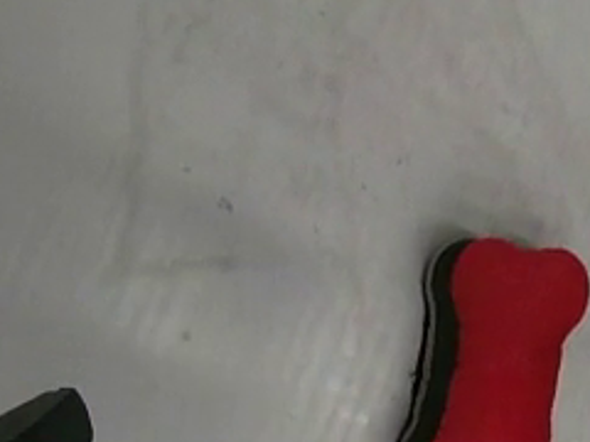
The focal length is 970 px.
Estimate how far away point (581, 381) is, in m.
0.271
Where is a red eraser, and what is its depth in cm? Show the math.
Position in the image: (505, 305)
Endpoints: (420, 370), (553, 393)
Size in pixels = √((553 - 420)² + (393 - 370)²) = 135 px
Real size ≈ 3.4 cm
Distance from the camera = focal length × real size / size in pixels = 970 × 3.4 / 135 = 24.4 cm
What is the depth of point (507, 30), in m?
0.255
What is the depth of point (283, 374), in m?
0.242
